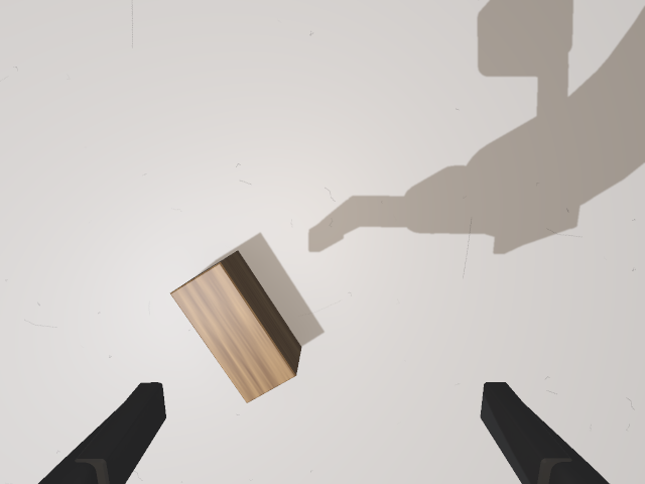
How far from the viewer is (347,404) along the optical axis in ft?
0.761

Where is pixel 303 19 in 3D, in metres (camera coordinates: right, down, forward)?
(-0.011, -0.126, 0.195)

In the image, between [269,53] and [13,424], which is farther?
[13,424]

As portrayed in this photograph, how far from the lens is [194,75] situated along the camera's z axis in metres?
0.201

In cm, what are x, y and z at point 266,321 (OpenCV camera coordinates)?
(-3.2, 4.5, 19.5)

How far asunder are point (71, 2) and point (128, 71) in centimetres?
4.8

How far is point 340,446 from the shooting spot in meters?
0.237

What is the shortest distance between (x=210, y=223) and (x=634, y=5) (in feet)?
0.892

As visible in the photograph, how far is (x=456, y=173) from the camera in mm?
206

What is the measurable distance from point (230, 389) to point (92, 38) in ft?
0.763

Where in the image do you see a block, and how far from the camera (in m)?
(240, 327), 0.187 m

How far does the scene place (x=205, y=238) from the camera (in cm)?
21.6

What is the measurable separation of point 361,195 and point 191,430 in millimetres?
199

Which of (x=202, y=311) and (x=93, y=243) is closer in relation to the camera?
(x=202, y=311)

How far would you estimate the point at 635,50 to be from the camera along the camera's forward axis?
0.632ft

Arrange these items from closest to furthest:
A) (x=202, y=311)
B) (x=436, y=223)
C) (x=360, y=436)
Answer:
(x=202, y=311)
(x=436, y=223)
(x=360, y=436)

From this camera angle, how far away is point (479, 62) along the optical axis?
0.196m

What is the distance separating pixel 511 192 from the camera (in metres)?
0.207
